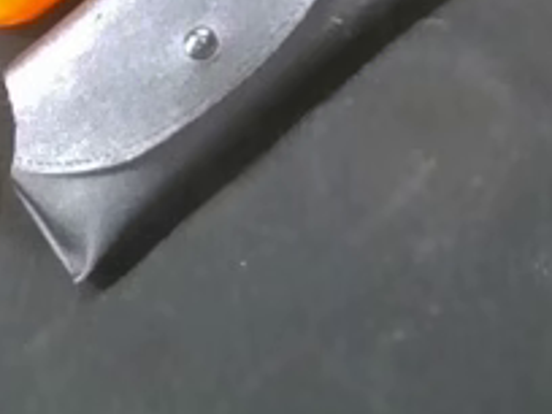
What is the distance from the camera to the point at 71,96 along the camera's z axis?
272 mm

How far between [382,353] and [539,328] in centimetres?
4.2

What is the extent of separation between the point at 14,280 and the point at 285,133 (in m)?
0.107

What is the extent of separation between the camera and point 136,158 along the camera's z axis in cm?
26.3

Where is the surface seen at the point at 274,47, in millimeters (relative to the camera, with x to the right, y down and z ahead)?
(0, -47, 256)

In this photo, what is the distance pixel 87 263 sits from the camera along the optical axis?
0.923 ft

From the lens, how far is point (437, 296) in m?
0.240

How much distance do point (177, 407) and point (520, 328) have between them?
0.333ft

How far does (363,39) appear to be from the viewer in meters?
0.272

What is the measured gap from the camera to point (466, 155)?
0.813 ft

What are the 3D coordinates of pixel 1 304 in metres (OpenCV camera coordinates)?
(-0.094, 0.033, 0.301)

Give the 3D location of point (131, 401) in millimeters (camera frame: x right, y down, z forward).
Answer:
(-44, 58, 268)

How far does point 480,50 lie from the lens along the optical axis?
255 millimetres

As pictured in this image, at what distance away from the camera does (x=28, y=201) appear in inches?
11.85

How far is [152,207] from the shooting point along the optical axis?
0.274m

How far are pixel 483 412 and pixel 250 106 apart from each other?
10.8 cm
